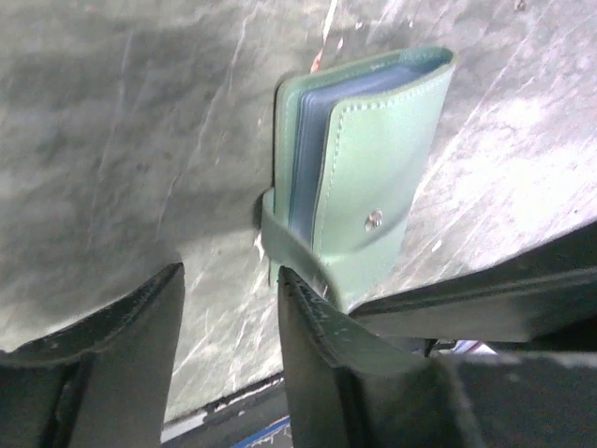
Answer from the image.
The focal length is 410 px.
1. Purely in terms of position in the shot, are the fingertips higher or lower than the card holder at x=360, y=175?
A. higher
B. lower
B
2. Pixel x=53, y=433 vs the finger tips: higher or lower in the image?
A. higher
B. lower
B
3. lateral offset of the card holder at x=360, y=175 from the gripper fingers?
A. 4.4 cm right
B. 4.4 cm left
A
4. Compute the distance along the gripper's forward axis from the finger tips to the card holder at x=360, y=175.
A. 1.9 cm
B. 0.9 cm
A
